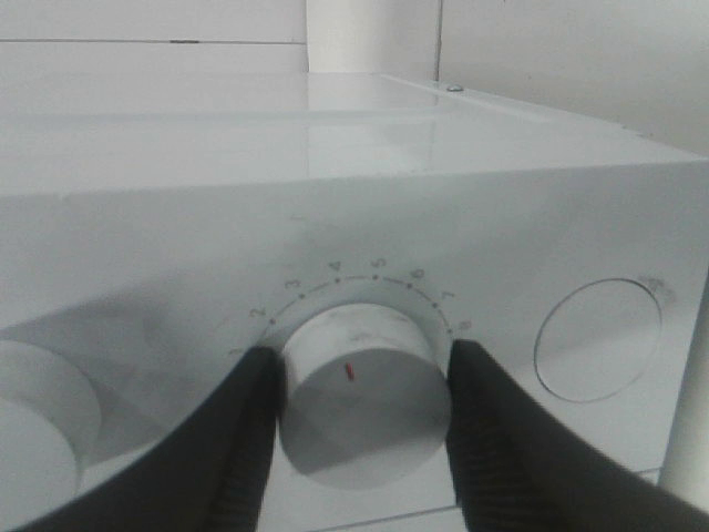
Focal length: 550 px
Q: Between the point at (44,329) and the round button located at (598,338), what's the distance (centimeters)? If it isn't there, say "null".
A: 12.4 cm
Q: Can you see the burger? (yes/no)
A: no
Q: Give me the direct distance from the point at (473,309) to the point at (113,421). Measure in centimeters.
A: 8.2 cm
